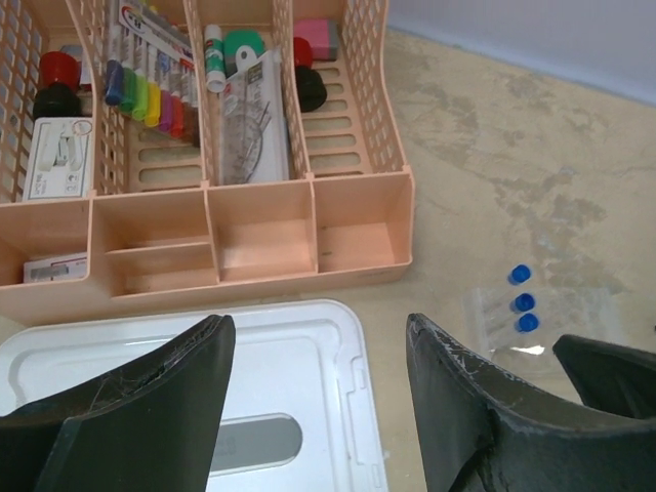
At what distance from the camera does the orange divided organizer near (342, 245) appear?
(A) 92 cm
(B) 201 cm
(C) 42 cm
C
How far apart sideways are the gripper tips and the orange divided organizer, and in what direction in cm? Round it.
Right 1 cm.
